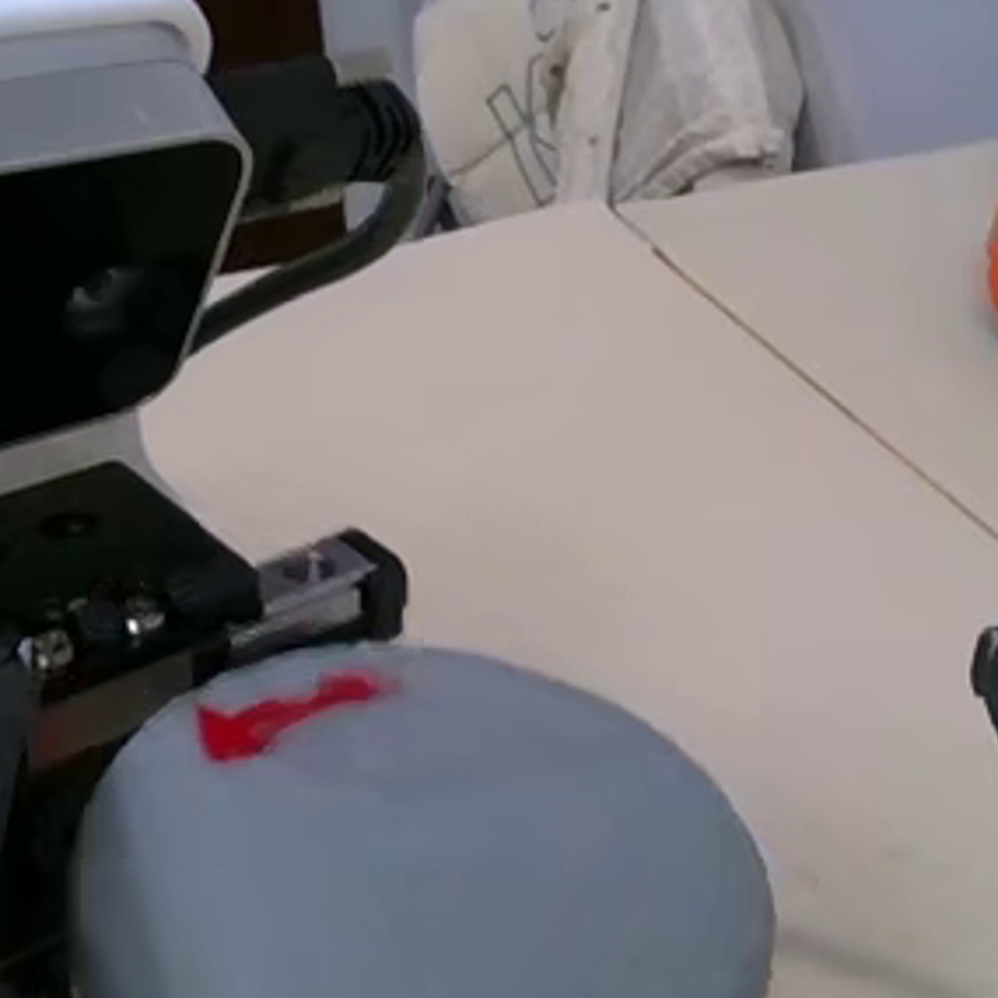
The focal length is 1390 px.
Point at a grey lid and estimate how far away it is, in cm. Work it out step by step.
Location: (428, 961)
Opposite edges: (78, 898), (767, 974)
Size in the image = sqrt((767 - 78)^2 + (974 - 898)^2) = 693 px
Physical size: about 4.6 cm
Distance = focal length * physical size / size in the image = 1390 * 4.6 / 693 = 9.2 cm
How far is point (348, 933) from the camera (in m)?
0.09
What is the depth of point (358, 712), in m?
0.11
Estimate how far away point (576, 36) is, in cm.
128.1
